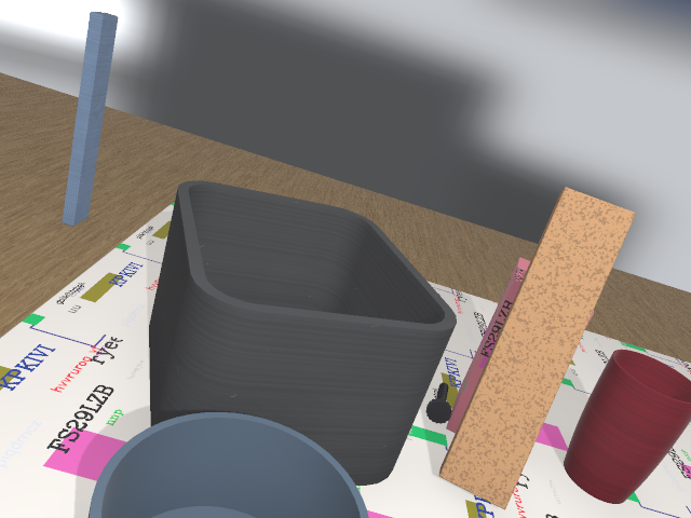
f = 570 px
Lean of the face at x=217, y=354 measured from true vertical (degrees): 0
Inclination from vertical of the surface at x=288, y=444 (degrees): 0
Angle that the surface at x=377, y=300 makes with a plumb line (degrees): 0
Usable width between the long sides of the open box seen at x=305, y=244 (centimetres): 14.4
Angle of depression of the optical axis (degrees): 21
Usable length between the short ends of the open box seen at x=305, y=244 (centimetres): 17.6
